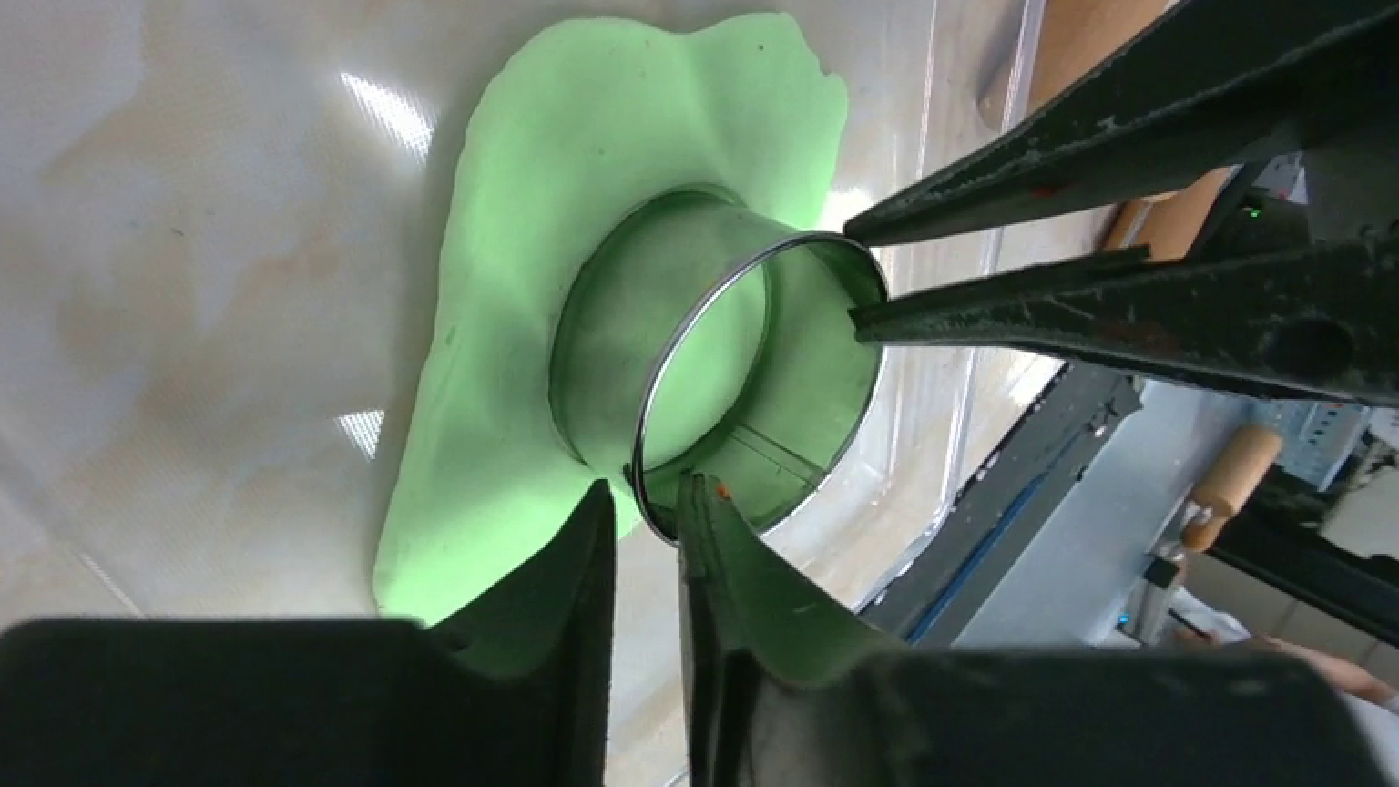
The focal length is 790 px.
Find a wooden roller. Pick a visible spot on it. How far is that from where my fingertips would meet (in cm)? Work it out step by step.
Where the fingertips would meet: at (657, 492), depth ≈ 14.9 cm
Wooden roller: at (1243, 463), depth ≈ 76.9 cm
Forward = object depth − fingertip depth = 76.9 − 14.9 = 62.0 cm
Right of the fingertips ≈ 57.8 cm
Down from the fingertips ≈ 5.4 cm
Straight-line distance = √(forward² + right² + down²) = √(62.0² + 57.8² + 5.4²) = 84.9 cm
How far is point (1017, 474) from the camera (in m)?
0.40
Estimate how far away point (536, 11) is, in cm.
12.8
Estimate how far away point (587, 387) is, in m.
0.15
